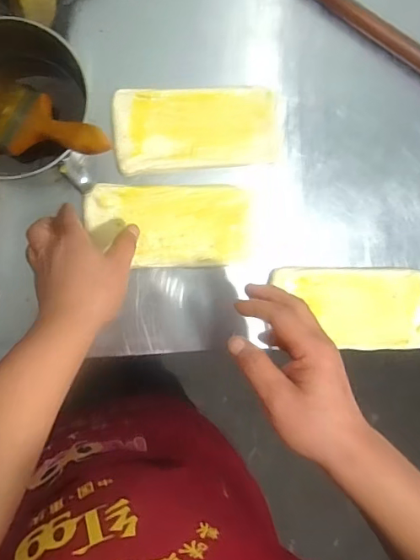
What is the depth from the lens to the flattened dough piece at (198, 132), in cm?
52.1
